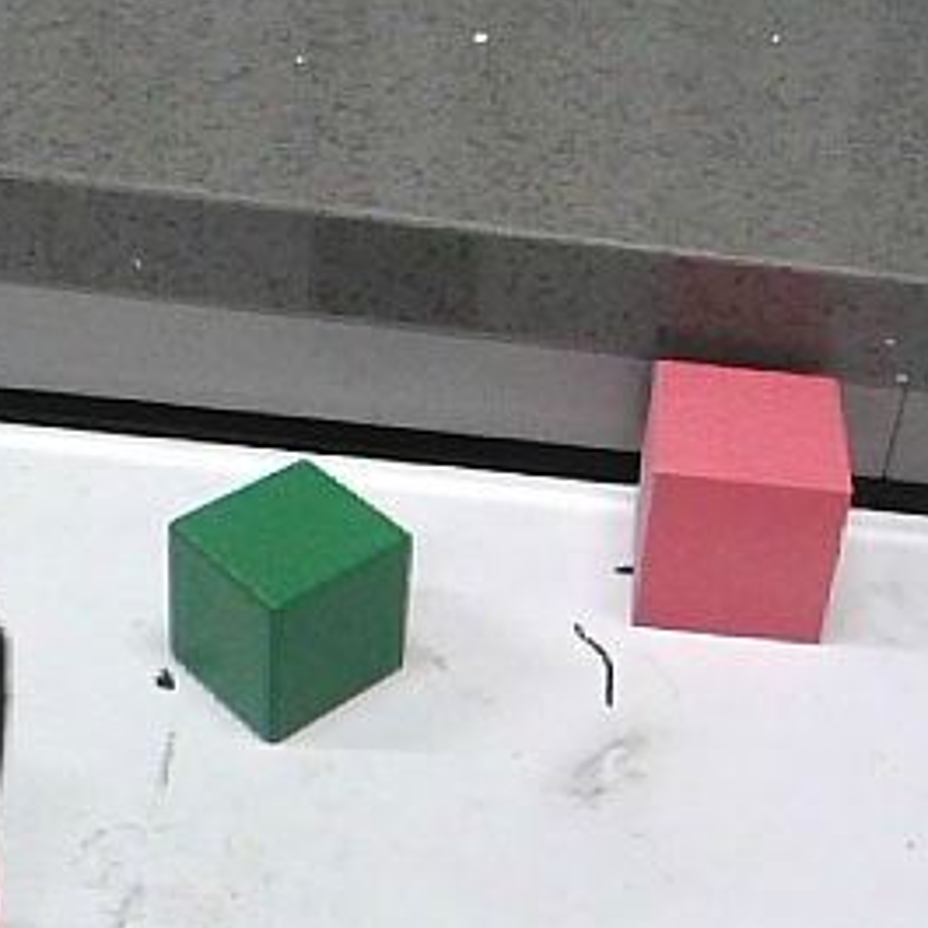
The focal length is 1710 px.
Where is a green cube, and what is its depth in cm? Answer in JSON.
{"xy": [288, 576], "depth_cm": 45.8}
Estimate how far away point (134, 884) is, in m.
0.426
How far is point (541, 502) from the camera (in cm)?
57.5
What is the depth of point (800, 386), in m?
0.545
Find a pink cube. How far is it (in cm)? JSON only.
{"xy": [747, 467], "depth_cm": 50.5}
